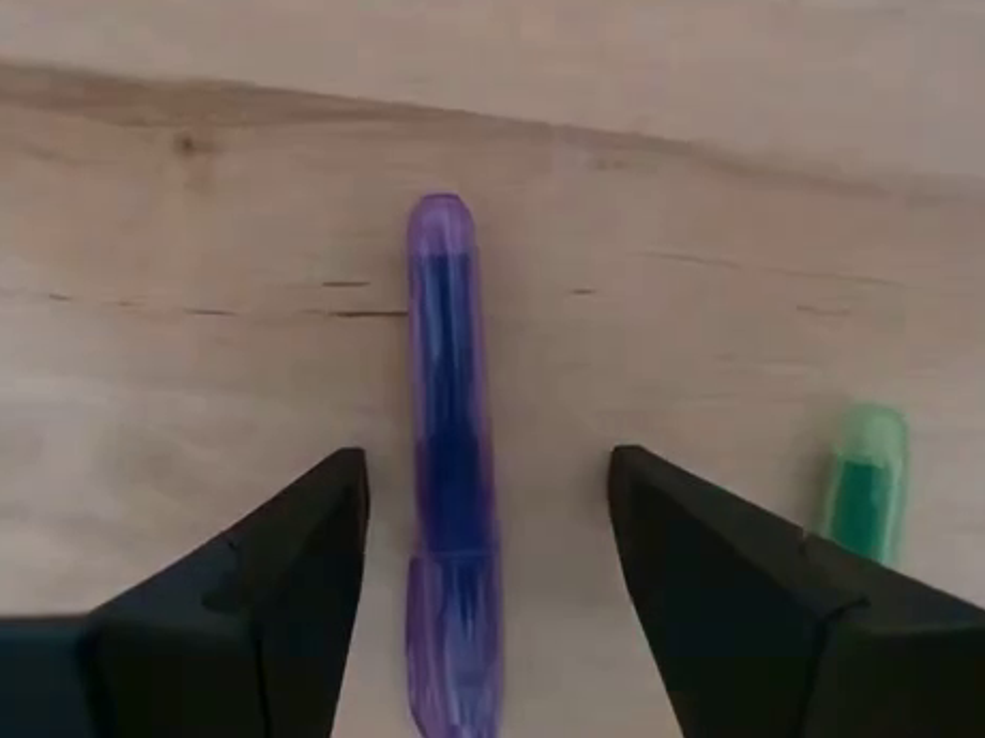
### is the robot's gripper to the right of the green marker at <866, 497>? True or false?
false

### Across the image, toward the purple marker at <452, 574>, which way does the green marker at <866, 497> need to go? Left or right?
left

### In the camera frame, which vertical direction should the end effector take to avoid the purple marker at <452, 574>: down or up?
up

